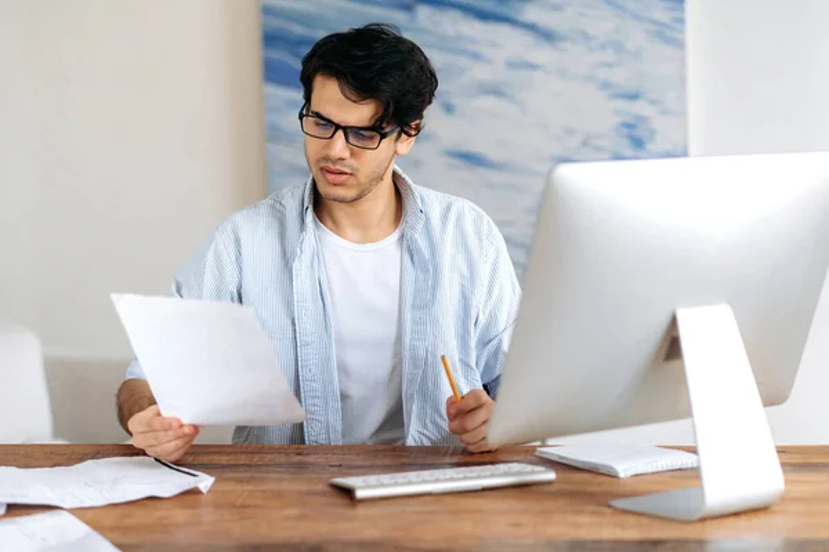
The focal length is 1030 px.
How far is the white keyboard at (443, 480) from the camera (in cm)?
142.7
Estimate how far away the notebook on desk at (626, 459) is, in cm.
160.0
